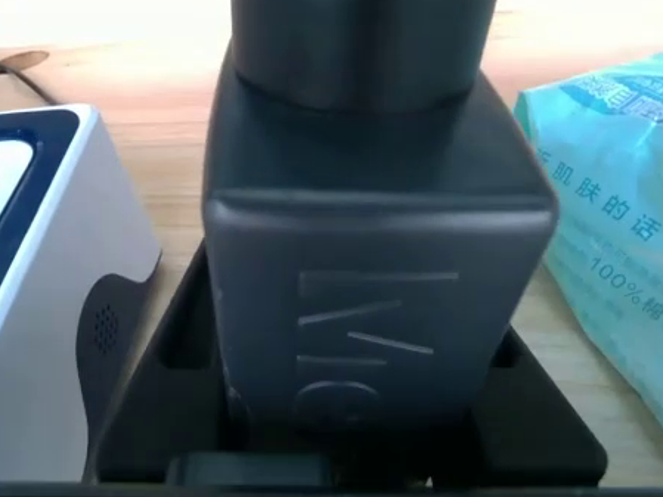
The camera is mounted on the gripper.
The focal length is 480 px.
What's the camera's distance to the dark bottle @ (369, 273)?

Approximately 55 millimeters.

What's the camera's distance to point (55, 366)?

Approximately 110 millimeters.

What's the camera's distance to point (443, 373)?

Approximately 68 millimeters.

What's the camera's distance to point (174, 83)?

Approximately 321 millimeters.

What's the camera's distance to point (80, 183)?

Approximately 126 millimeters.

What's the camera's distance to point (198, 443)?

Approximately 66 millimeters.

